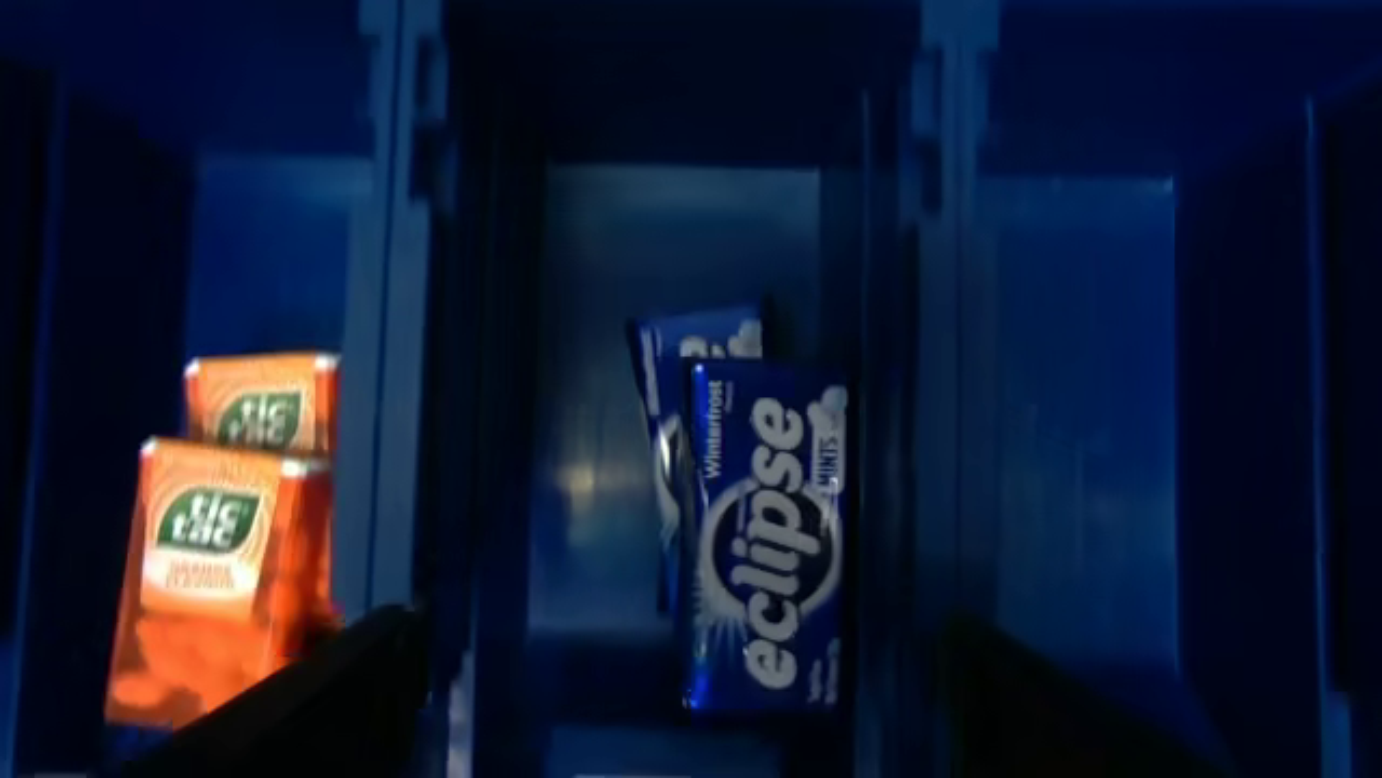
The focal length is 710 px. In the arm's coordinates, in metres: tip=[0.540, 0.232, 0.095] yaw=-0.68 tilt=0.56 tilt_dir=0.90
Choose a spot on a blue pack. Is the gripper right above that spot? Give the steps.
Blue pack: at (765, 493)
Spot straight below the gripper: (691, 554)
Error right in the image ≈ 0.016 m
Error up in the image ≈ 0.013 m
Image right, in the arm's axes = (cos(yaw), sin(yaw)) = (cos(-0.68), sin(-0.68)) = (0.778, -0.629)
Image up, in the arm's axes = (-sin(yaw), cos(yaw)) = (0.629, 0.778)
Move = error right × image right + error up × image up = 0.016 × (0.778, -0.629) + 0.013 × (0.629, 0.778) = (0.021, 0.000) m
Target = tip + move = (0.540, 0.232) + (0.021, 0.000) = (0.561, 0.232) m
Distance to move = √(0.021² + 0.000²) = 0.021 m
Lined up (within 0.02 m)? 0.021 ≥ 0.02, so no
